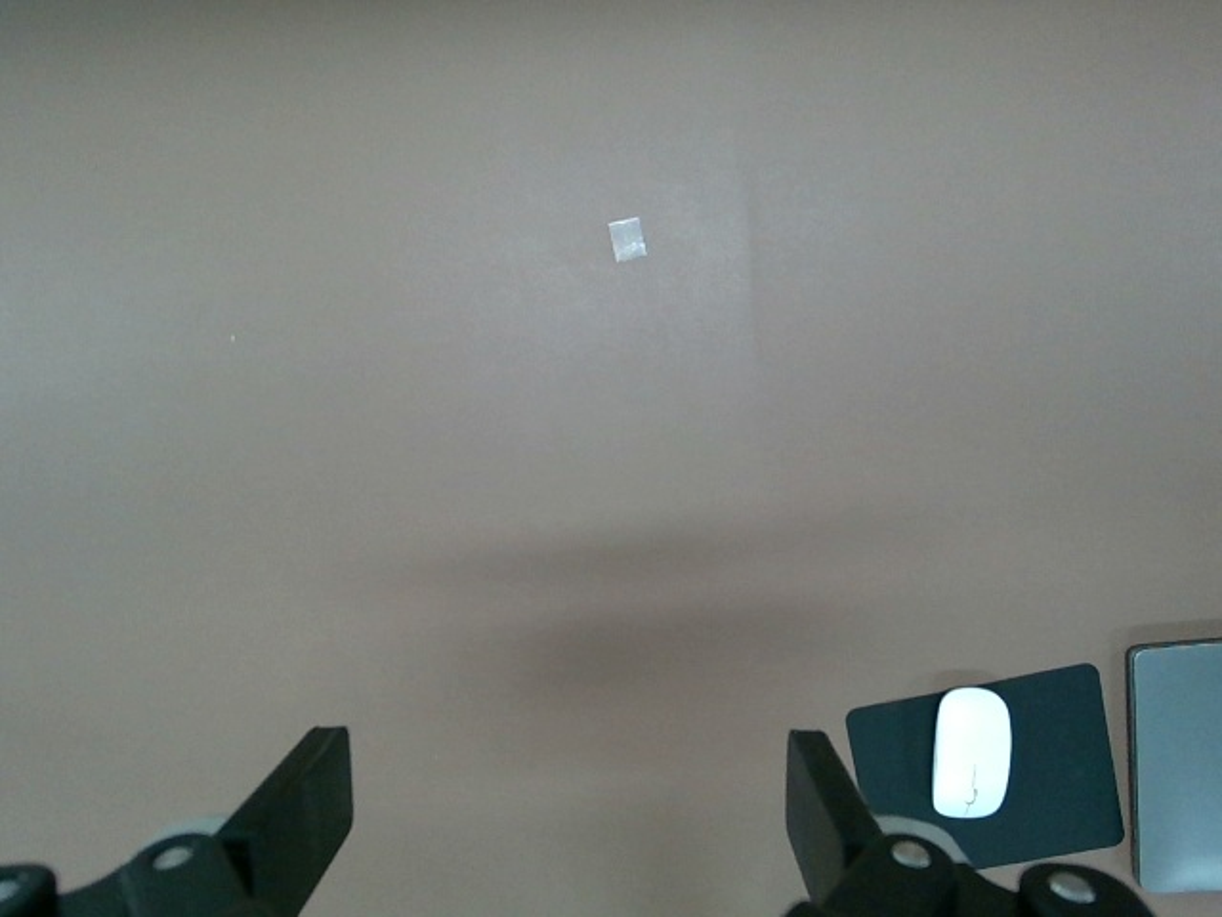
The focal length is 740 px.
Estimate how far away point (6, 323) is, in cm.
59.7
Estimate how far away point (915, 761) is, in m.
0.603
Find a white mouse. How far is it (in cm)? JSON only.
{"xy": [974, 717], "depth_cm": 58.6}
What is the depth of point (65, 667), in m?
0.645
